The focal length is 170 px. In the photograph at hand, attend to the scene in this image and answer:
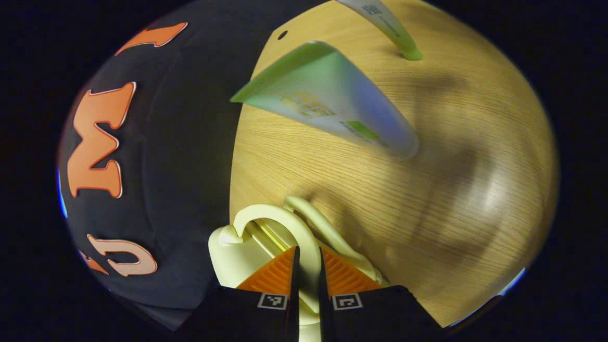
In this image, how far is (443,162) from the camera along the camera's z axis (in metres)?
0.130

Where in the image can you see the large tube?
[329, 100]

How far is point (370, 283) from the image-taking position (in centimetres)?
7.5

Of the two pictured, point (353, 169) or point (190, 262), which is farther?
point (190, 262)

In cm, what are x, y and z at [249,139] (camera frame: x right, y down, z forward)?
(-17.2, -11.5, 50.0)

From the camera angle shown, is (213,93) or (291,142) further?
(213,93)

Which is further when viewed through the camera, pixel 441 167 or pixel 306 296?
pixel 441 167

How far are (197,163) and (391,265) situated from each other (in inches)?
25.19

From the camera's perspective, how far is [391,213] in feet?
0.571

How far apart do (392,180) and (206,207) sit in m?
0.658

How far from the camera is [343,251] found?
15.3 centimetres

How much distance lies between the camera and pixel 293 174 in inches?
12.84

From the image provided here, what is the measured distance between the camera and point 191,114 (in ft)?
1.505

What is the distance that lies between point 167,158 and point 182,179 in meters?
0.105

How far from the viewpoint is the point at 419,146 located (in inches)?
5.98

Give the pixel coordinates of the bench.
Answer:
(470, 160)

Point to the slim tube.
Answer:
[386,24]

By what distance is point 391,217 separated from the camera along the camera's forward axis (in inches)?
6.81

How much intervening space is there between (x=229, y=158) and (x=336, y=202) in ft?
1.678

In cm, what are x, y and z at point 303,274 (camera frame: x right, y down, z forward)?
(-0.1, 9.1, 10.6)

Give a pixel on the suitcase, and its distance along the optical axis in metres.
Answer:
(235, 249), 0.169 metres
